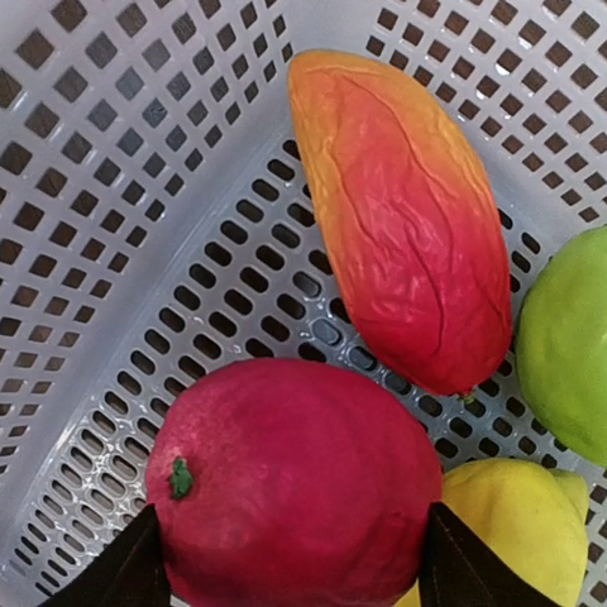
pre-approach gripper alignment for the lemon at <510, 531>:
2.2 in to the right and 0.2 in down
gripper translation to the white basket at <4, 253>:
2.8 in to the left, 2.5 in up and 0.9 in forward
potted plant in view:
no
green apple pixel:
<605, 342>
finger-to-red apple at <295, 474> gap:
1.2 in
